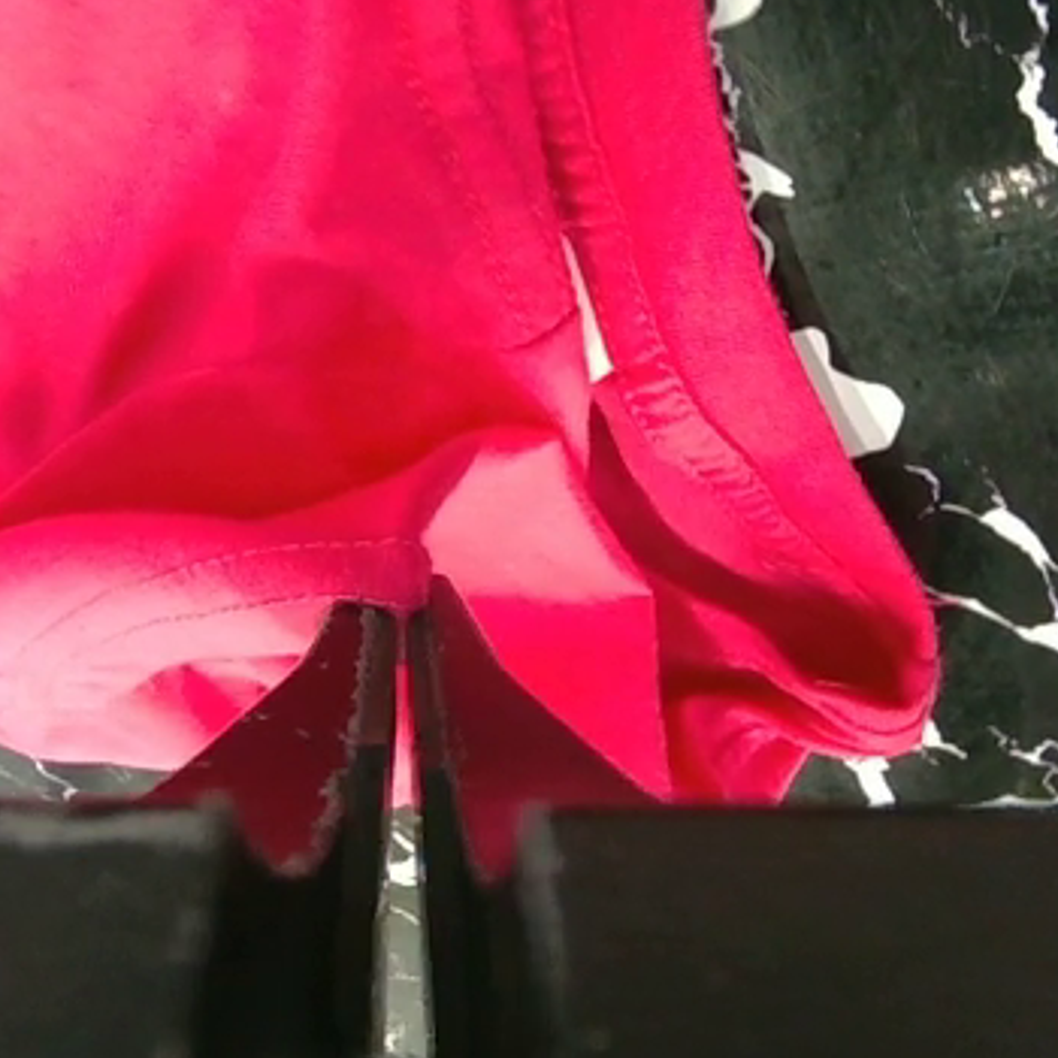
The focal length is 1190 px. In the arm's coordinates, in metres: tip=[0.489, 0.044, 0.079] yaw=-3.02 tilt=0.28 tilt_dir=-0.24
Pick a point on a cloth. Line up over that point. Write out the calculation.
Cloth: pixel (104, 315)
Spot straight below the gripper: (486, 348)
Error right in the image ≈ -0.076 m
Error up in the image ≈ -0.019 m (measured in the arm's xy plane; from this camera angle, the point appears above the landing spot)
Image right, in the arm's axes = (cos(yaw), sin(yaw)) = (cos(-3.02), sin(-3.02)) = (-0.993, -0.121)
Image up, in the arm's axes = (-sin(yaw), cos(yaw)) = (0.121, -0.993)
Move = error right × image right + error up × image up = -0.076 × (-0.993, -0.121) + (-0.019) × (0.121, -0.993) = (0.073, 0.028) m
Target = tip + move = (0.489, 0.044) + (0.073, 0.028) = (0.562, 0.072) m
Length of the move = √(0.073² + 0.028²) = 0.078 m
Lined up already (within 0.02 m)? 0.078 ≥ 0.02, so no
